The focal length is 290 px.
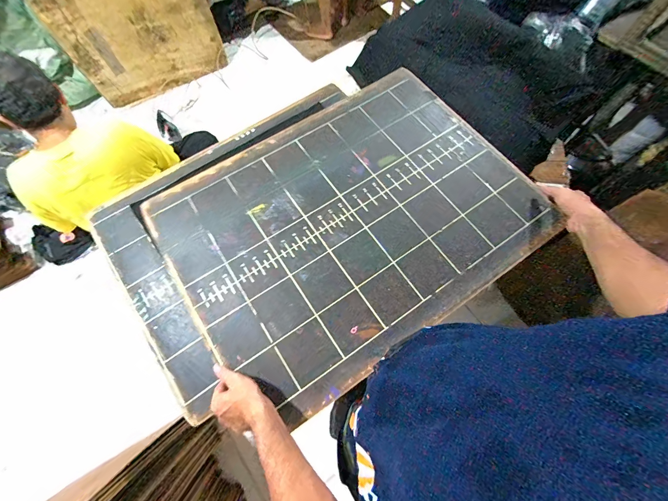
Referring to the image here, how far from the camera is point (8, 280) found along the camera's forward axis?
1410mm

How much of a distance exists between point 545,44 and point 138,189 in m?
1.43

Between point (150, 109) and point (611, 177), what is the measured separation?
2316 mm

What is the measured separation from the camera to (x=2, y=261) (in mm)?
1346

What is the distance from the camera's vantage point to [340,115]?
2.540 feet

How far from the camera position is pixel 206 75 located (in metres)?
1.88

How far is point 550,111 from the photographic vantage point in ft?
4.63

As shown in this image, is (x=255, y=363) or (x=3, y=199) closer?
(x=255, y=363)

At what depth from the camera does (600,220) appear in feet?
1.70

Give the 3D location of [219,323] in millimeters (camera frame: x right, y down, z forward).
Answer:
(-226, 144, 578)

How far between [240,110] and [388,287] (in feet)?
6.07

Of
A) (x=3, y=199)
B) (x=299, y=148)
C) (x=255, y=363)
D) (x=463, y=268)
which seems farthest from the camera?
(x=3, y=199)

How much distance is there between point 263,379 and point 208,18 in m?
2.07

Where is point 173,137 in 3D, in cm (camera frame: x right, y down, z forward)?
(-92.7, -65.2, 169.0)

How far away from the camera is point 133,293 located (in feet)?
2.23

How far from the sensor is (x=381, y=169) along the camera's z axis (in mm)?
721

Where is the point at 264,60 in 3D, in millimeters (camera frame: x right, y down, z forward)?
(-478, -1310, 2017)

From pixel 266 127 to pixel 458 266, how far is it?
65.3 cm

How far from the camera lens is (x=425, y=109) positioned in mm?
766

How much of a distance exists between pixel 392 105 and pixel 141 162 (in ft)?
3.20

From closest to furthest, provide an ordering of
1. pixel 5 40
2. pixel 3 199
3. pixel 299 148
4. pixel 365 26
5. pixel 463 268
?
pixel 463 268, pixel 299 148, pixel 3 199, pixel 5 40, pixel 365 26

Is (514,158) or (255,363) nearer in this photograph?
(255,363)

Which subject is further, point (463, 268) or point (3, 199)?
point (3, 199)
